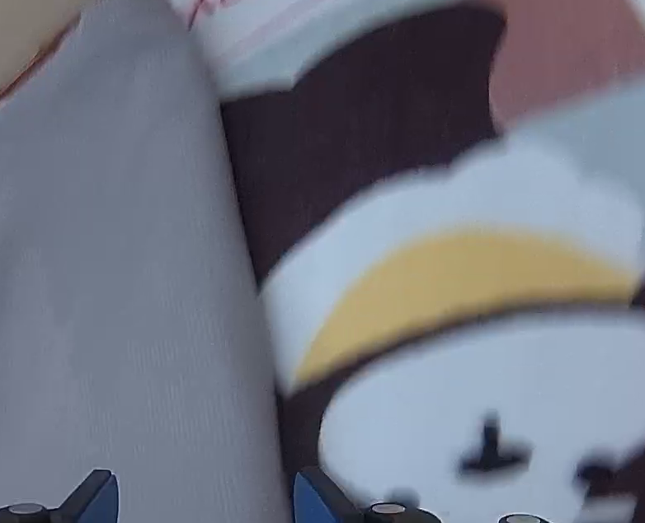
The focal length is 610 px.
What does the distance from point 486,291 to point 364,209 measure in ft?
0.192

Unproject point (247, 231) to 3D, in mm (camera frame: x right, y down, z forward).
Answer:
(-31, -12, 252)

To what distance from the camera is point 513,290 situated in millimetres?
182

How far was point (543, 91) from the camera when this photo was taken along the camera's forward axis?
0.198m

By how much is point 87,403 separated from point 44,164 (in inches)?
5.41

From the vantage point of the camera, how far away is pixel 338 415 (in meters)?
0.202

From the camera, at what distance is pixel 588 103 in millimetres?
186

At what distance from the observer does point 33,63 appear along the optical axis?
0.440 metres

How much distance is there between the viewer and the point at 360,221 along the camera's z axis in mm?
225

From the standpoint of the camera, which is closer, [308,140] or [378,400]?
[378,400]

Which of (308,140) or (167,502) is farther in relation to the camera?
(308,140)

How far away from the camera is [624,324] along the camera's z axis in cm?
16.0

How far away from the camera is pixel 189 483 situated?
0.640 ft

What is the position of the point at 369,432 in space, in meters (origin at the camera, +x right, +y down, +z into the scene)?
(0.016, 0.054, 0.193)

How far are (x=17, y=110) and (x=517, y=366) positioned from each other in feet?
1.023

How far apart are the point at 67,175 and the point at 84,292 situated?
68mm

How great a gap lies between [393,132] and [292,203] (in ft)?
0.163

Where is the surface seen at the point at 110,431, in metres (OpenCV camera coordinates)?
(-0.081, 0.065, 0.221)

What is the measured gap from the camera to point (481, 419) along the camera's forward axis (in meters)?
0.173

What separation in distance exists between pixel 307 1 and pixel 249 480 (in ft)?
0.724
